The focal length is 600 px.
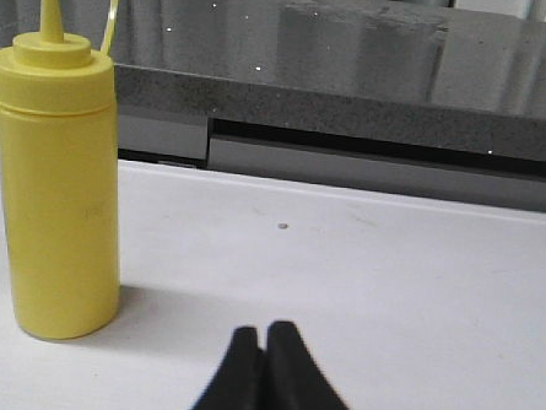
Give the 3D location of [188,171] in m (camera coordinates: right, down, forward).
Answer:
(-0.083, -0.033, 0.589)

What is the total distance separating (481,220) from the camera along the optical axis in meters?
0.56

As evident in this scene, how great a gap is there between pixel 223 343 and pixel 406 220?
23.9 centimetres

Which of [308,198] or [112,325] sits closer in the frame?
[112,325]

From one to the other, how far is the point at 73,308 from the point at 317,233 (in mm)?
221

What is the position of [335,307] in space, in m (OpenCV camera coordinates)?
(0.044, 0.072, 0.423)

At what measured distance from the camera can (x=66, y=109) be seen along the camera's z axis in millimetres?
300

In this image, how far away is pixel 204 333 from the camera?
0.38 meters

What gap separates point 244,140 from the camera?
0.59 m

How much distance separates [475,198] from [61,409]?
1.418ft

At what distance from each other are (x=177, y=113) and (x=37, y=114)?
11.30 inches

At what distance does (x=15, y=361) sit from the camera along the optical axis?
342 millimetres

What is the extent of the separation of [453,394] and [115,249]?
21.9 centimetres

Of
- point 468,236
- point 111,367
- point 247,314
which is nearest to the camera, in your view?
point 111,367

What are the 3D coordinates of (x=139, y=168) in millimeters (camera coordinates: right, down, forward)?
(-129, -35, 582)

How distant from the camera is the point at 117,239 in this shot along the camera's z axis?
36.8 cm

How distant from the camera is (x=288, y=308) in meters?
0.42

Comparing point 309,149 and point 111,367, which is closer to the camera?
point 111,367

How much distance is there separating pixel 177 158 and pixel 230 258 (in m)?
0.18

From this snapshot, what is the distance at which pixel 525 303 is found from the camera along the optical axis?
452 millimetres

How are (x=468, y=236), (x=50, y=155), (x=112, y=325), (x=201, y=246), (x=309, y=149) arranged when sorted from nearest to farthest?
(x=50, y=155) < (x=112, y=325) < (x=201, y=246) < (x=468, y=236) < (x=309, y=149)

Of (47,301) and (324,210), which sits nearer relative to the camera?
(47,301)

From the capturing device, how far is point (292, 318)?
0.41 meters
